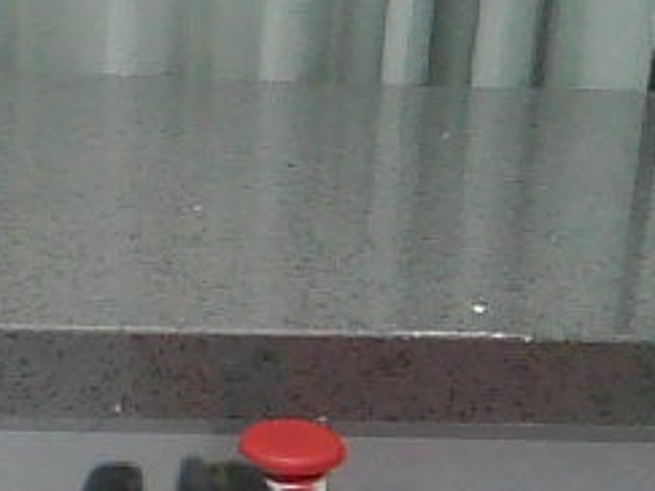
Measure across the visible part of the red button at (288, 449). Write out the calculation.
Real span ≈ 3.8 cm
Endpoints: (241, 449), (346, 449)
Span in the image = 346 − 241 = 105 px
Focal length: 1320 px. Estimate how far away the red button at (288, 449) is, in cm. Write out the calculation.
Distance = focal length × real span / span in the image = 1320 × 3.8 / 105 = 47.8 cm
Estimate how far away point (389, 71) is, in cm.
104.2
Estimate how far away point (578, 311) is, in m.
0.571
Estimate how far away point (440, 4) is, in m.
1.034
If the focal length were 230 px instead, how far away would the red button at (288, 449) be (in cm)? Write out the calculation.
Distance = focal length × real span / span in the image = 230 × 3.8 / 105 = 8.3 cm
